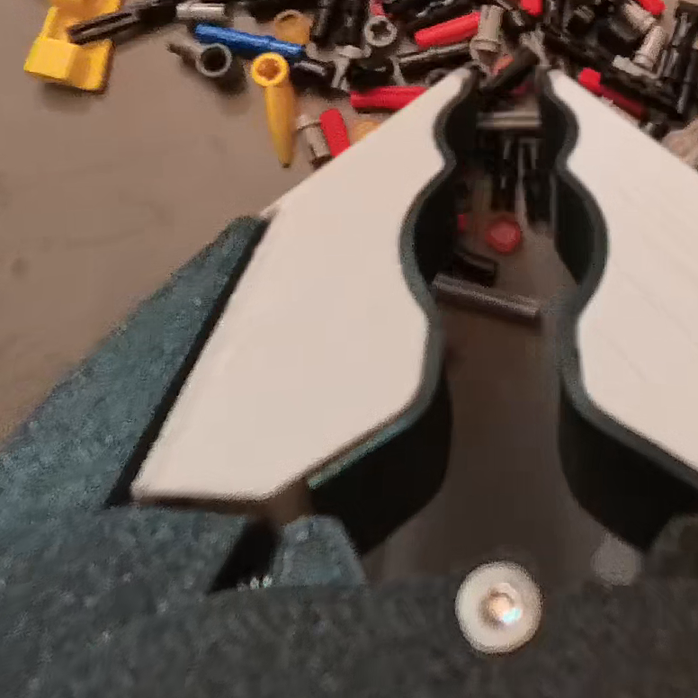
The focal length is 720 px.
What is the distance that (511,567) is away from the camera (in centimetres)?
14.7

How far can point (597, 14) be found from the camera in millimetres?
137

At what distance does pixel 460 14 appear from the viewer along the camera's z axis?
146 millimetres

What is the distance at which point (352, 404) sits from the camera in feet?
0.253

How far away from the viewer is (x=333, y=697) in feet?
0.187

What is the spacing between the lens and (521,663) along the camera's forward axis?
5.8 cm

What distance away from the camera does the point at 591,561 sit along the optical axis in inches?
5.70

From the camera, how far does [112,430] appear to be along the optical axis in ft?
0.263
